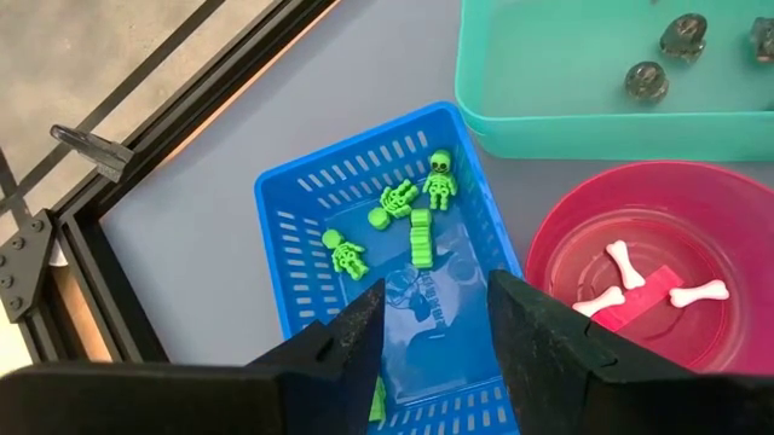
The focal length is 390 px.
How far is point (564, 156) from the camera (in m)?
0.219
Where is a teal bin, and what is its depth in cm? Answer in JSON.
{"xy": [549, 50], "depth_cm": 24.3}
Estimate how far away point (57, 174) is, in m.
1.385
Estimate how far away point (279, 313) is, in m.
0.188
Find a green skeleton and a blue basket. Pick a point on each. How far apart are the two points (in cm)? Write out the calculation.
Green skeleton: at (345, 257), depth ≈ 23.4 cm
Blue basket: at (316, 193), depth ≈ 22.9 cm
Difference in the image plane ≈ 4.1 cm
Depth difference = 23.4 − 22.9 = 0.5 cm
Total distance = √(difference in the image plane² + depth difference²) = √(4.1² + 0.5²) = 4.1 cm
